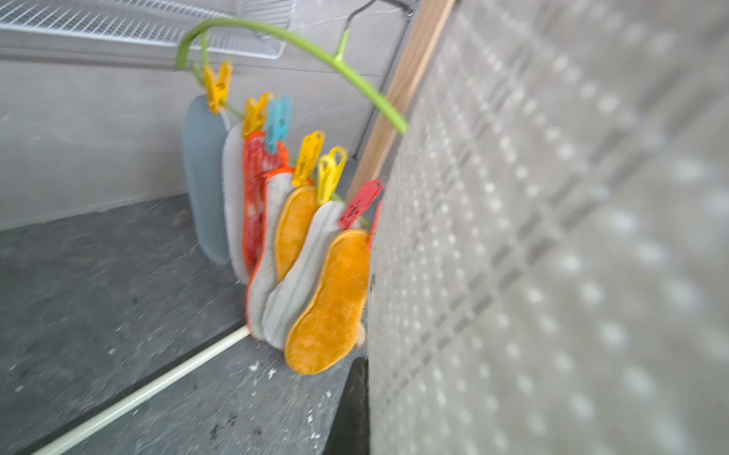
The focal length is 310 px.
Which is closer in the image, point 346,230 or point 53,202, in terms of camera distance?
point 346,230

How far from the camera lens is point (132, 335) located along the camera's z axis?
0.403 meters

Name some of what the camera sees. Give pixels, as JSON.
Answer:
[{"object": "held insole", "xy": [604, 221]}]

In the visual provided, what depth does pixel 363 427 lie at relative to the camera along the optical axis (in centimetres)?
7.3

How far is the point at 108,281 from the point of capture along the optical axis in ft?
1.427

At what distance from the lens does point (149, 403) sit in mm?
366

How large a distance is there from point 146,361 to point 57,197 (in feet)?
0.926

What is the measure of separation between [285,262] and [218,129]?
0.164 metres

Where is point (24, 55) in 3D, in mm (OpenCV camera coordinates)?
(-392, -187, 356)

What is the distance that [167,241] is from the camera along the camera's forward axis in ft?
1.654

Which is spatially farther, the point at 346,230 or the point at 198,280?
the point at 198,280

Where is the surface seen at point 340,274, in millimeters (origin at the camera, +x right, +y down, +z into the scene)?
(-23, 42, 321)

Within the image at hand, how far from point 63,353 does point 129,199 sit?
9.77 inches

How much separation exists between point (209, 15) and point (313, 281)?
38.6 cm

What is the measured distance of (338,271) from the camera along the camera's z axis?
0.319 m

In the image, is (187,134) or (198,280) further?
(198,280)

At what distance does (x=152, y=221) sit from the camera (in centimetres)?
51.8

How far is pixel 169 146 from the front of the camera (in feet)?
1.769
